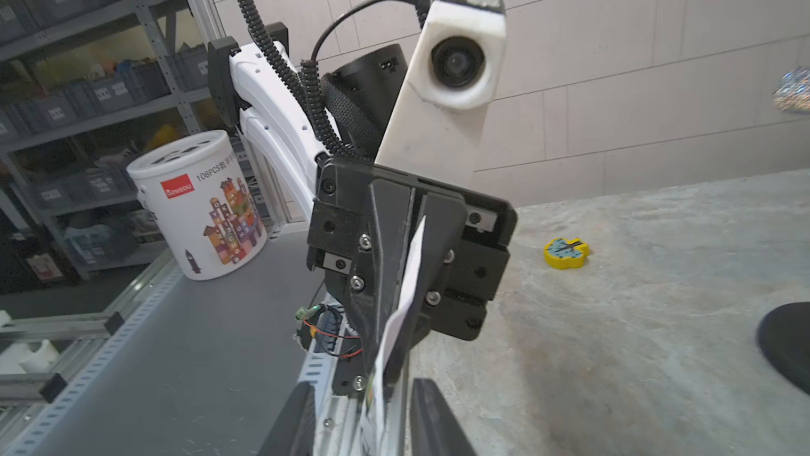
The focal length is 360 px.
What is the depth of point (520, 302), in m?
0.460
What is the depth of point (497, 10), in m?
0.150
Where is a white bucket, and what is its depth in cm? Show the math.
Position in the image: (191, 181)
Endpoints: (172, 142), (225, 273)
Size in the image = √((225 − 172)² + (273 − 142)²) = 141 px
Real size ≈ 26.4 cm
Distance from the camera = focal length × real size / size in the image = 360 × 26.4 / 141 = 67.4 cm
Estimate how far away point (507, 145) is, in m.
0.663
